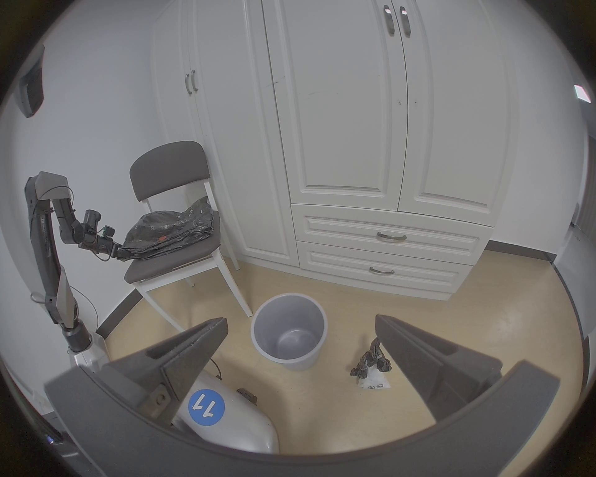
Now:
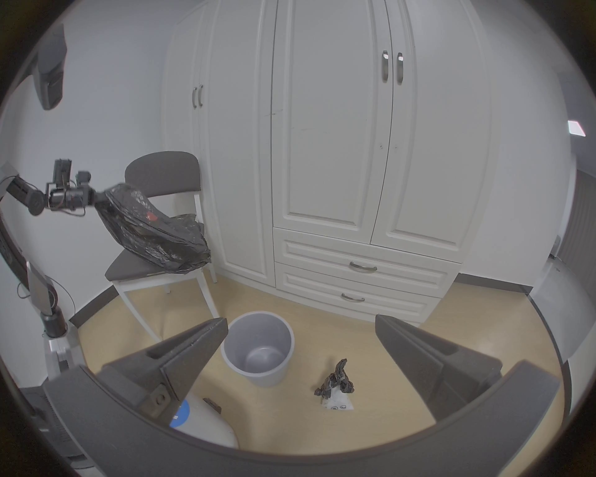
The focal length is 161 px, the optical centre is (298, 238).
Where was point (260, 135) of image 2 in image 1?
[265, 108]
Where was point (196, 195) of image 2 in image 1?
[206, 182]
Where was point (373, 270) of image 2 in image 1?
[402, 239]
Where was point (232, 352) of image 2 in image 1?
[263, 338]
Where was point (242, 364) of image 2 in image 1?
[274, 349]
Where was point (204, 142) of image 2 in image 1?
[205, 127]
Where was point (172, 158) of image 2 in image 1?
[175, 150]
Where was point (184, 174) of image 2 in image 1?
[190, 164]
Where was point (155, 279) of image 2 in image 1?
[175, 273]
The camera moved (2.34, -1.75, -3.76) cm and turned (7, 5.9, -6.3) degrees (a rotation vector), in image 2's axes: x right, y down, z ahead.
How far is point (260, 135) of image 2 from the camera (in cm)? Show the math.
Same point in image 1: (265, 108)
Lens distortion: too large to triangulate
Estimated depth ≈ 52.6 cm
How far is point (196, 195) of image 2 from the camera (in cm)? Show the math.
Same point in image 1: (206, 182)
Lens distortion: too large to triangulate
Estimated depth ≈ 70.9 cm
